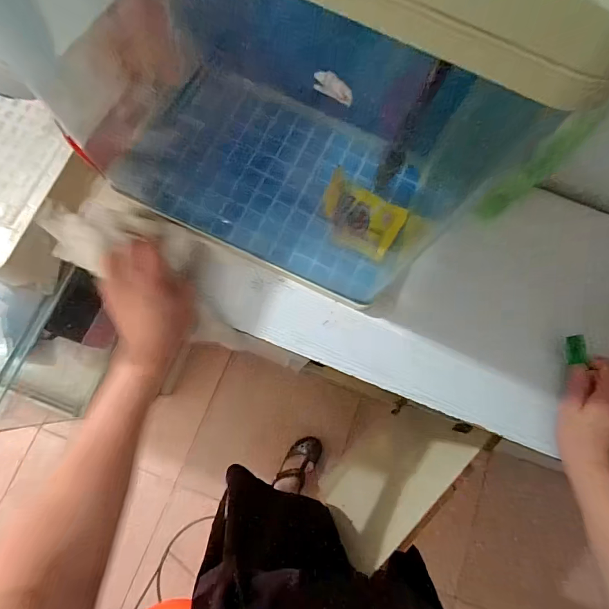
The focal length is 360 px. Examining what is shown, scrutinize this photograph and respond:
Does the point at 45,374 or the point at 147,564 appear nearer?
the point at 45,374

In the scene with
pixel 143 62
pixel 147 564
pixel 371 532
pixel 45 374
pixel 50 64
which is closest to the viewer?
pixel 50 64

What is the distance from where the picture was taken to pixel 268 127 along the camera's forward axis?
47.7cm

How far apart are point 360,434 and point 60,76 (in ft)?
3.92

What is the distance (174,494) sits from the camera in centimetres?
119.2

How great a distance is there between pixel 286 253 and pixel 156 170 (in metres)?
0.20

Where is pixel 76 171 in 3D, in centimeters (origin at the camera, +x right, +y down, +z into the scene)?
(-29.4, -17.2, 46.4)

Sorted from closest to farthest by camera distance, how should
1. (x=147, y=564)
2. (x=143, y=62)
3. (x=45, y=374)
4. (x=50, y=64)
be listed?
(x=50, y=64) < (x=143, y=62) < (x=45, y=374) < (x=147, y=564)

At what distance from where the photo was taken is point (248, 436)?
132.7cm

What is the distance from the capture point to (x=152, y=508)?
45.31 inches

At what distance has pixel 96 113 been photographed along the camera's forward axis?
0.42m

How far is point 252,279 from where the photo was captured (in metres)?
0.45

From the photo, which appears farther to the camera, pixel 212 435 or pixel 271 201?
pixel 212 435

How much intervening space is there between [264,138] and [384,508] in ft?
2.24

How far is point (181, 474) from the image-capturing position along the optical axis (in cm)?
121.5

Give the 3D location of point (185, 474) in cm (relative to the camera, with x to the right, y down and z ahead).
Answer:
(-40.5, 58.1, 122.6)

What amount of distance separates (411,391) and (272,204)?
0.30m

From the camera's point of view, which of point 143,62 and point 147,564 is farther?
point 147,564

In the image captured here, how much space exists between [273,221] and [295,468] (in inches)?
35.74

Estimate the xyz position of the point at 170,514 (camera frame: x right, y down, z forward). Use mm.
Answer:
(-437, 685, 1174)

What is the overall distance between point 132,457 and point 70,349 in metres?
0.51

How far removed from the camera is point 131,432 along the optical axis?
1.167ft

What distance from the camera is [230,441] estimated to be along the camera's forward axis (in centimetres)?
130.7
